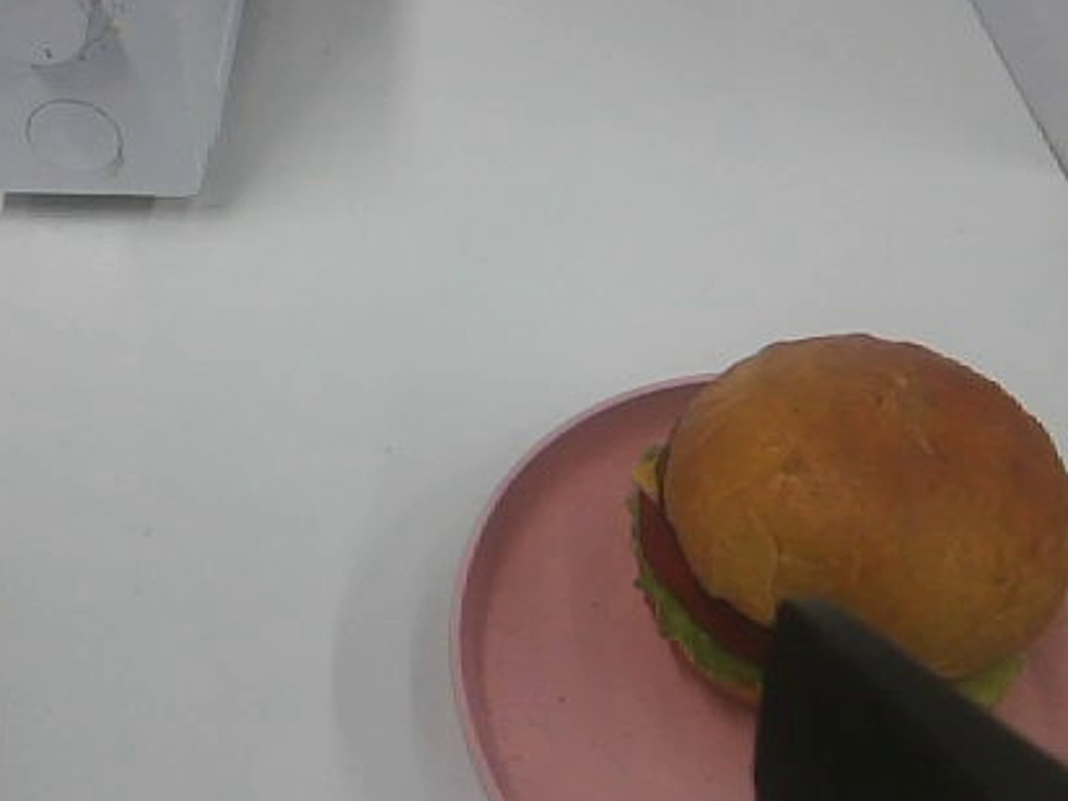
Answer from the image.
Prompt: Which thirds line could the round button at column 76, row 133 reach without crossing the centre of the frame: right or left?
Response: left

Prompt: Panning which way, right or left, would be sensible if you want the round button at column 76, row 133 centred in the shot?
Response: left

